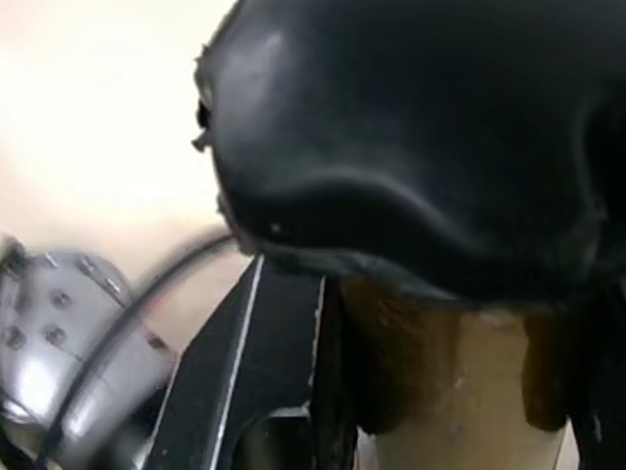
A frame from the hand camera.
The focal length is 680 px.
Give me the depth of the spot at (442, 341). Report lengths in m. ~0.06m
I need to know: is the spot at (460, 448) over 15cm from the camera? no
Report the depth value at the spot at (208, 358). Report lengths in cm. ~7cm
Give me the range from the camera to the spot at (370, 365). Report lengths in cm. ~7cm
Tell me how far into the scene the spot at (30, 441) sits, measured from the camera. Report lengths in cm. ~22cm
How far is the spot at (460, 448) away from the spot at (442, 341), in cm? ~2cm
